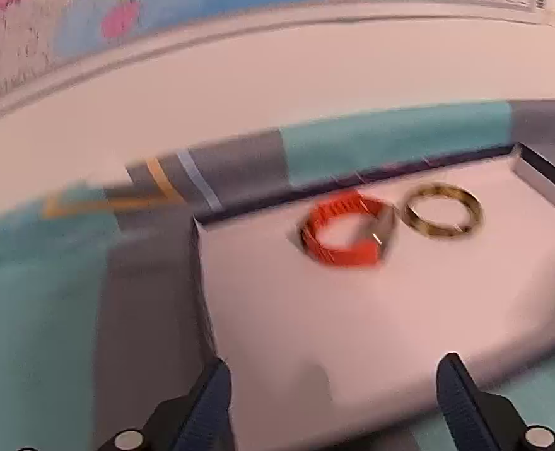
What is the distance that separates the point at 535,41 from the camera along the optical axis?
0.333m

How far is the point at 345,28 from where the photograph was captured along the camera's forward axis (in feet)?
1.023

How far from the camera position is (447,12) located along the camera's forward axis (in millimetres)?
311

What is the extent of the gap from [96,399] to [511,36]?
0.492 metres

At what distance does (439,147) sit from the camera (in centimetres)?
36.7

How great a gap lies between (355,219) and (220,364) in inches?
8.07

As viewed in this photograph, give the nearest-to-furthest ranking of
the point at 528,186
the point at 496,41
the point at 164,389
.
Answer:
the point at 164,389 → the point at 528,186 → the point at 496,41

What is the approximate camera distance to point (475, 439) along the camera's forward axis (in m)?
0.070

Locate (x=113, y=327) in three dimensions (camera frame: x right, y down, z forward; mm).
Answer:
(-115, 67, 243)

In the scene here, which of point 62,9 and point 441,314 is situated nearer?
point 441,314

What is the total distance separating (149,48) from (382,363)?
11.71 inches

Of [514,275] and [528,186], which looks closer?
[514,275]

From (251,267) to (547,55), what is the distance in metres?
0.410

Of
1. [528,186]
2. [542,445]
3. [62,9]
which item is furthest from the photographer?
[528,186]

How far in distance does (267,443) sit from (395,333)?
0.310ft

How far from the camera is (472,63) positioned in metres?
0.343

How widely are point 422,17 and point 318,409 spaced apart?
0.342m

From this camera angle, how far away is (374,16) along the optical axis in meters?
0.308

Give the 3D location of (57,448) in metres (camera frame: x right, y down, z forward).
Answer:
(-0.135, 0.123, 0.172)

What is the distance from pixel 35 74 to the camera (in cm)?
27.8

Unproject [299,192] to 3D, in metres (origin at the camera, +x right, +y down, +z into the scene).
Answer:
(0.016, -0.025, 0.290)

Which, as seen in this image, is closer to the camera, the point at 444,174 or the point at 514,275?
the point at 514,275

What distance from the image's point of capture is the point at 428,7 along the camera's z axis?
0.307 meters
